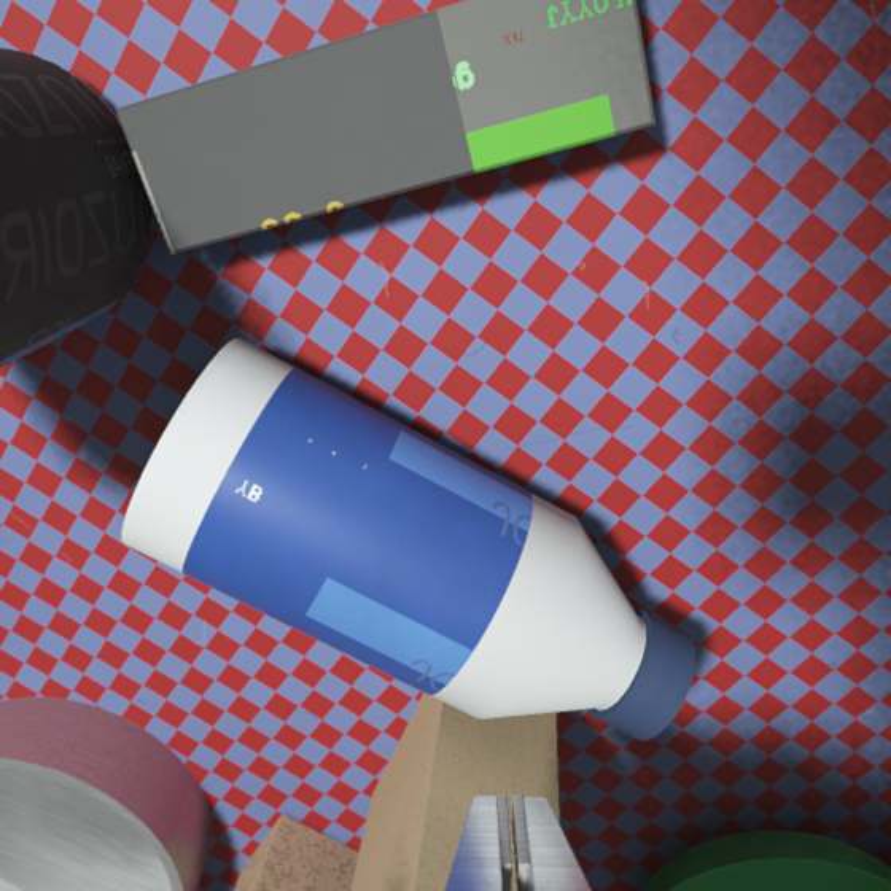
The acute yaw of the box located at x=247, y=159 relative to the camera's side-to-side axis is 15 deg.
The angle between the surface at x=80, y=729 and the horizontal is 88 deg.
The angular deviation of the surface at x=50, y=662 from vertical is 90 deg.
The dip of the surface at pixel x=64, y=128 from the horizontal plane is 90 deg.
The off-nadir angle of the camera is 24 deg.
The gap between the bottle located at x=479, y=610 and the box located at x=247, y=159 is 0.02 m.
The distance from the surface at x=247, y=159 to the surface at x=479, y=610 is 0.11 m.
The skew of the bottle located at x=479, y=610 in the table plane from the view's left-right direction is 28 deg.
